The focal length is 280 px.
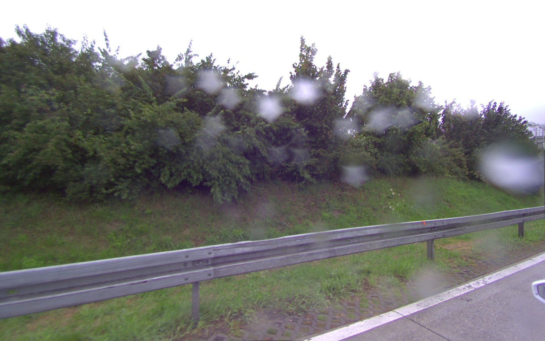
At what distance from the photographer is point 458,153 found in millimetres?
12991

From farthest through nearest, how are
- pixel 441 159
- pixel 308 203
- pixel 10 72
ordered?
pixel 441 159
pixel 308 203
pixel 10 72

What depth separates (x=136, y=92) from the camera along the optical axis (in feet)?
21.3

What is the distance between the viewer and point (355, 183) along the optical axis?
968 centimetres

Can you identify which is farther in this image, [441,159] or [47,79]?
[441,159]

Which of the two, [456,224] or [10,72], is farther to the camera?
[10,72]

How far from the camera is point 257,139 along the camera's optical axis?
289 inches

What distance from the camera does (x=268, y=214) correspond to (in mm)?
7052

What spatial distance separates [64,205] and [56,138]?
1343mm

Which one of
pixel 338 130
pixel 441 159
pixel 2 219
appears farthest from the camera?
pixel 441 159

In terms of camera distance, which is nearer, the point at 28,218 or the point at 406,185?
the point at 28,218

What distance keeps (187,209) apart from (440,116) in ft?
55.0

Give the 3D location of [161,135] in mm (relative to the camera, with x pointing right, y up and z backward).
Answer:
(-2572, 818, -6335)

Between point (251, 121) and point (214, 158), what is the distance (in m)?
1.47

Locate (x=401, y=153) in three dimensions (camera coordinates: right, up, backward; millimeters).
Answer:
(5299, 771, -11652)

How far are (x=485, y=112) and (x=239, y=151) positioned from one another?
15134 millimetres

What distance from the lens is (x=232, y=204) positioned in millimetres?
7072

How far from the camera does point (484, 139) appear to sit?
50.1 feet

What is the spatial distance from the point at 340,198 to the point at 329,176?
124 cm

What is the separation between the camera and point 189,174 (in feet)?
22.7

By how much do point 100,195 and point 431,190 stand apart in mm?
11523

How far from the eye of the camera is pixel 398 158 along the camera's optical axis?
1119cm

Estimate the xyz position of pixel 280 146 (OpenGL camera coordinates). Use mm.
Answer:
(179, 761, -8380)
